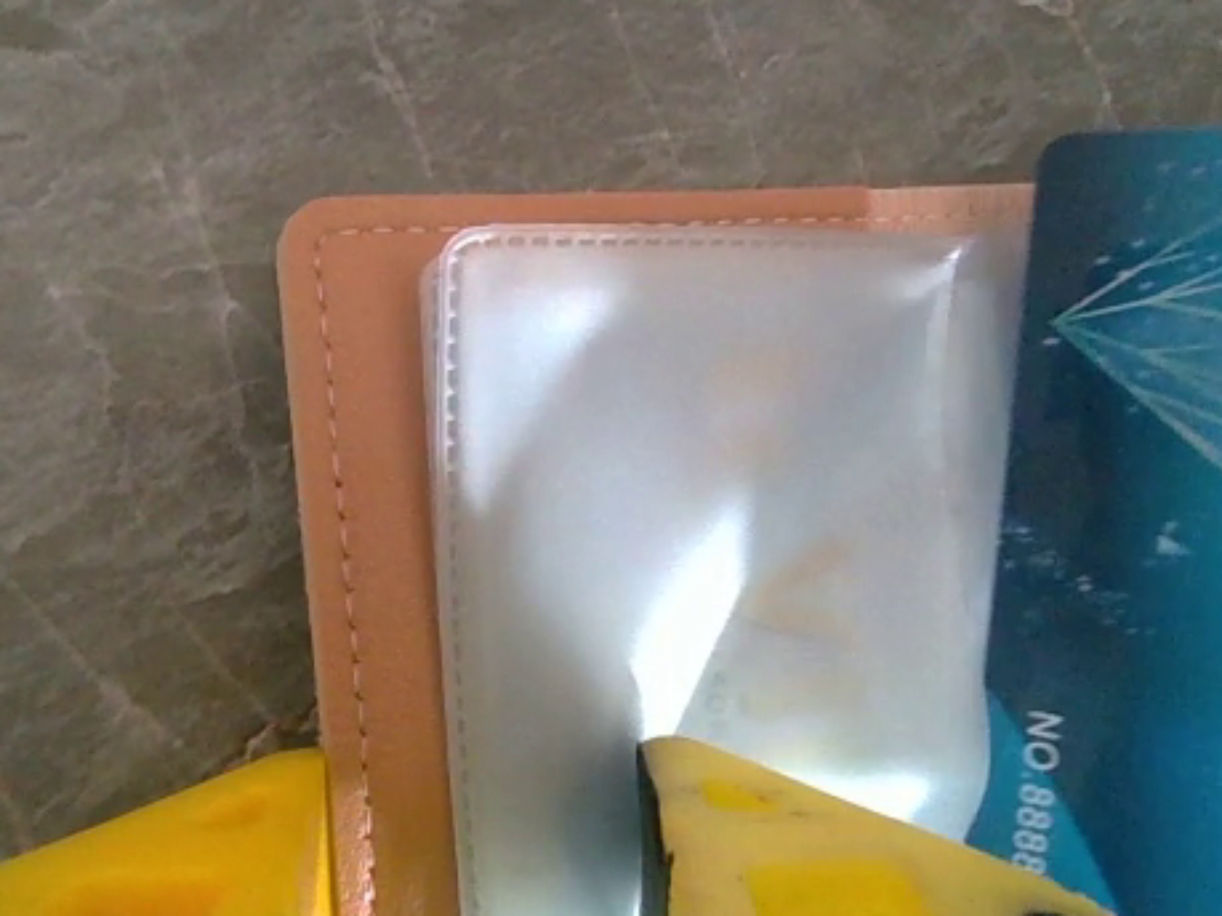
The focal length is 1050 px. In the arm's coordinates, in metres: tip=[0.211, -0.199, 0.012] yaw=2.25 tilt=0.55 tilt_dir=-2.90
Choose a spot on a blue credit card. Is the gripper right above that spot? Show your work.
Blue credit card: pixel (1172, 624)
Where the gripper would land: (500, 802)
Error right in the picture: about 0.059 m
Error up in the picture: about 0.016 m
Picture right, in the arm's axes = (cos(yaw), sin(yaw)) = (cos(2.25), sin(2.25)) = (-0.628, 0.778)
Picture up, in the arm's axes = (-sin(yaw), cos(yaw)) = (-0.778, -0.628)
Move = error right * picture right + error up * picture up = 0.059 * (-0.628, 0.778) + 0.016 * (-0.778, -0.628) = (-0.050, 0.036) m
Goal = tip + move = (0.211, -0.199) + (-0.050, 0.036) = (0.161, -0.163) m
Length of the move = sqrt((-0.050)^2 + 0.036^2) = 0.062 m
Lined up (within 0.02 m)? 0.062 >= 0.02, so no
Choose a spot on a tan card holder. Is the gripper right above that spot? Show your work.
Tan card holder: pixel (355, 254)
Where the gripper would land: (500, 802)
Error right in the picture: about -0.012 m
Error up in the picture: about 0.049 m
Picture right, in the arm's axes = (cos(yaw), sin(yaw)) = (cos(2.25), sin(2.25)) = (-0.628, 0.778)
Picture up, in the arm's axes = (-sin(yaw), cos(yaw)) = (-0.778, -0.628)
Move = error right * picture right + error up * picture up = -0.012 * (-0.628, 0.778) + 0.049 * (-0.778, -0.628) = (-0.031, -0.040) m
Goal = tip + move = (0.211, -0.199) + (-0.031, -0.040) = (0.180, -0.239) m
Length of the move = sqrt((-0.031)^2 + (-0.040)^2) = 0.051 m
Lined up (within 0.02 m)? 0.051 >= 0.02, so no
